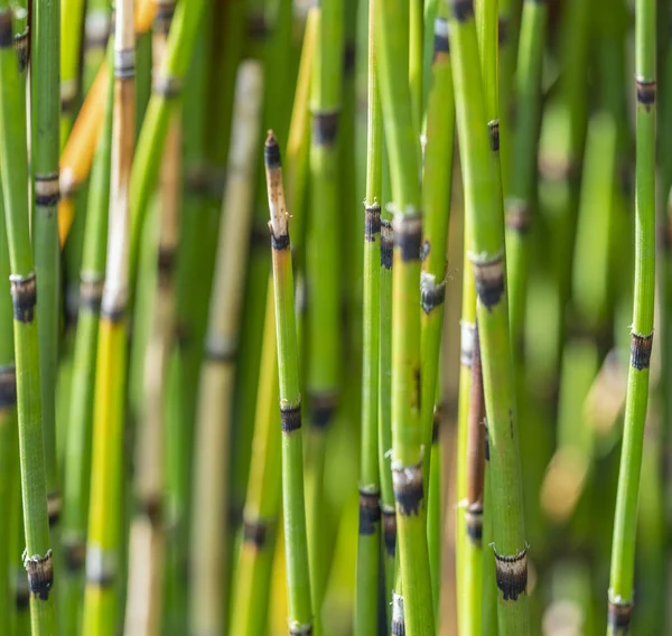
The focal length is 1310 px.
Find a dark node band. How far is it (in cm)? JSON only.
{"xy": [408, 489], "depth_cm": 34.4}
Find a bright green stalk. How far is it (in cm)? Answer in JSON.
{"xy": [437, 222], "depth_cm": 37.1}
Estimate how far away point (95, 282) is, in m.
0.455
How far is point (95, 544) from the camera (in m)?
0.458
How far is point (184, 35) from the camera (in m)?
0.435
